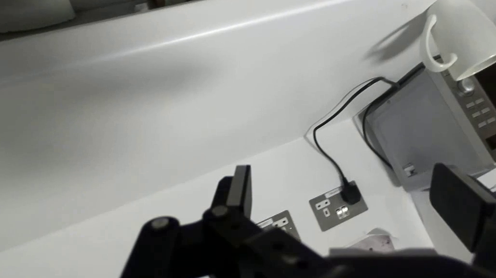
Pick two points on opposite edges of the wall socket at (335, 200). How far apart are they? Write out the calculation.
Real span ≈ 8.6 cm
Opposite edges: (330, 190), (345, 220)
Span in the image = √((345 − 330)² + (220 − 190)²) = 34 px
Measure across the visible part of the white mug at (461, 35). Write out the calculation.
Real span ≈ 9.6 cm
Opposite edges: (426, 65), (486, 15)
Span in the image = √((486 − 426)² + (65 − 15)²) = 78 px
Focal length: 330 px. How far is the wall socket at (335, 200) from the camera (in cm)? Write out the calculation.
Depth = focal length × real span / span in the image = 330 × 8.6 / 34 = 83.5 cm
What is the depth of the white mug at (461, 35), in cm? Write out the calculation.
Depth = focal length × real span / span in the image = 330 × 9.6 / 78 = 40.6 cm
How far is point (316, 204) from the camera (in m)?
0.855
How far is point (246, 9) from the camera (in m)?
0.306
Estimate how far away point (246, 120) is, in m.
0.564
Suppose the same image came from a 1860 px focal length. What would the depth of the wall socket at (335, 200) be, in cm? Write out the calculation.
Depth = focal length × real span / span in the image = 1860 × 8.6 / 34 = 470.5 cm
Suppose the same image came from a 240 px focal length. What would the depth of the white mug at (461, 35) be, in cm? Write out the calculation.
Depth = focal length × real span / span in the image = 240 × 9.6 / 78 = 29.5 cm
